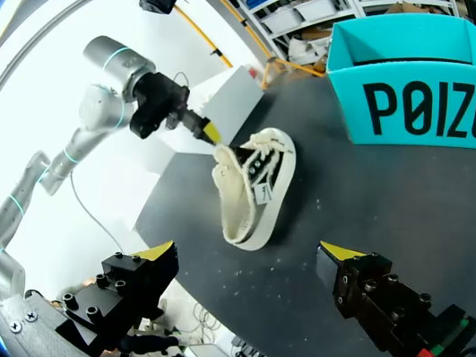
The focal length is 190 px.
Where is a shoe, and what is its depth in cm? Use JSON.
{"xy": [252, 187], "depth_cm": 30.3}
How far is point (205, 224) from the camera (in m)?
0.440
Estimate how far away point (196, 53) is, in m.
1.668
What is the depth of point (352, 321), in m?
0.165
